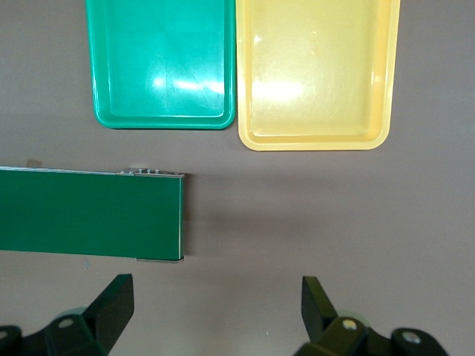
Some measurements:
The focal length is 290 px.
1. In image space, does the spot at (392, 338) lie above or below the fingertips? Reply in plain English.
The spot at (392, 338) appears below the fingertips in the photo.
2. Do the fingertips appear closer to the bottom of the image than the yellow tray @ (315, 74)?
Yes.
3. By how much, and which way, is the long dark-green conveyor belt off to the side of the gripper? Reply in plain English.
The side offset from the fingertips to the long dark-green conveyor belt works out to 24.7 cm to the left.
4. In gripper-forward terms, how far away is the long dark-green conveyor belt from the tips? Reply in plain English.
The approach depth from the fingertips to the long dark-green conveyor belt is about 33.3 cm.
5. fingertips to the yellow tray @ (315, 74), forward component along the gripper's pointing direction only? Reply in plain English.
For the fingertips to be even with the yellow tray, the arm must advance 37.1 cm.
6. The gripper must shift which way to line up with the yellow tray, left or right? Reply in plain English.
Horizontally, the yellow tray is offset from the gripper to the right.
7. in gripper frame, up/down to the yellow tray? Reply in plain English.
In the end effector frame, the vertical misalignment between the approach axis and the yellow tray is 20.5 cm up.
